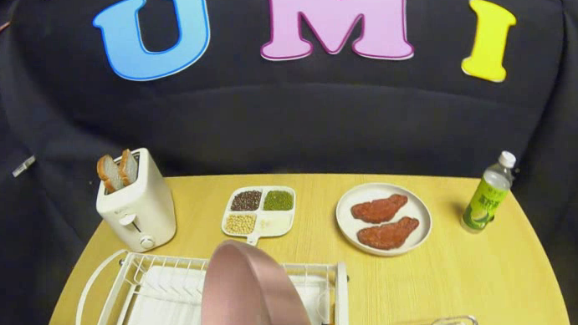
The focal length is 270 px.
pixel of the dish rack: (125, 307)
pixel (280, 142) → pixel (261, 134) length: 6 centimetres
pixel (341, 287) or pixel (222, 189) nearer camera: Pixel (341, 287)
